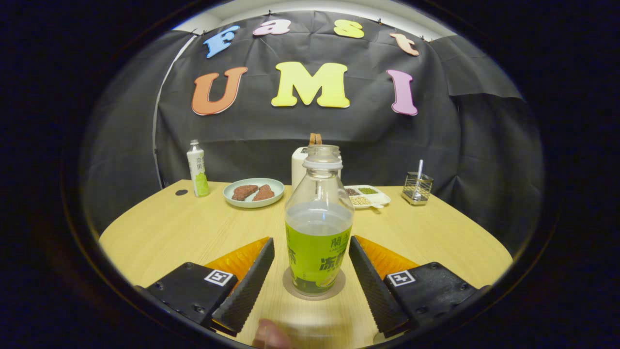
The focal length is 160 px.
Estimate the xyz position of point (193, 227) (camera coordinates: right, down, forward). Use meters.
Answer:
(-0.284, 0.134, 0.262)

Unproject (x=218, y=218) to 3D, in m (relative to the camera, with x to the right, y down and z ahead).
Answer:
(-0.238, 0.117, 0.322)

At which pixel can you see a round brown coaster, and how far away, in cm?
[337,286], 16.3 cm

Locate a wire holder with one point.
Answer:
(418, 187)

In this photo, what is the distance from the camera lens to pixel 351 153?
63.9cm

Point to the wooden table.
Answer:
(169, 232)

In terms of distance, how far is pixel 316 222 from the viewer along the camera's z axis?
112mm

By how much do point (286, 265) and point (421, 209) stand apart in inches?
16.88

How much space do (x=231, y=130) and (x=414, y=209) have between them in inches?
30.32

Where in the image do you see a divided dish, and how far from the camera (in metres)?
(367,197), 0.471 metres

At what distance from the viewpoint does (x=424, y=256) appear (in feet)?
0.644

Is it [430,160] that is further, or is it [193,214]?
[430,160]

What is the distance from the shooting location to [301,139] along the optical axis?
2.002ft

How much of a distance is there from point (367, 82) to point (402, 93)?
0.634ft

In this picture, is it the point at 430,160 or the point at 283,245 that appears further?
the point at 430,160

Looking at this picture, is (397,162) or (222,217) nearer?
(222,217)

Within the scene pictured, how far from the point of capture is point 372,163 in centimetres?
65.6

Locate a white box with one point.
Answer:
[300,167]

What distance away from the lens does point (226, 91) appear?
0.514 m

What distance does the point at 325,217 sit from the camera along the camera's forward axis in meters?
0.113

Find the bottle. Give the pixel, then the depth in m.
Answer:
(318, 228), 0.110 m

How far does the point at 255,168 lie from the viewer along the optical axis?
0.634 meters

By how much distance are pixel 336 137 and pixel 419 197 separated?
0.413m
